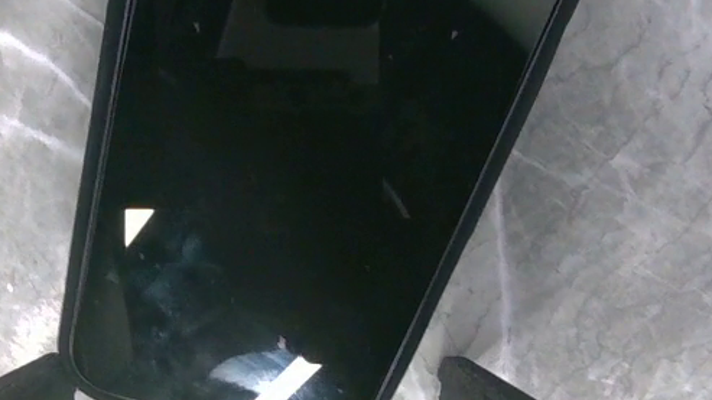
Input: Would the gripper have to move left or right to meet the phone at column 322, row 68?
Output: Right
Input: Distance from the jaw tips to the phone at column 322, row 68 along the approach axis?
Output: 0.024 m
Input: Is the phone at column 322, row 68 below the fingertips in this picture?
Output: No
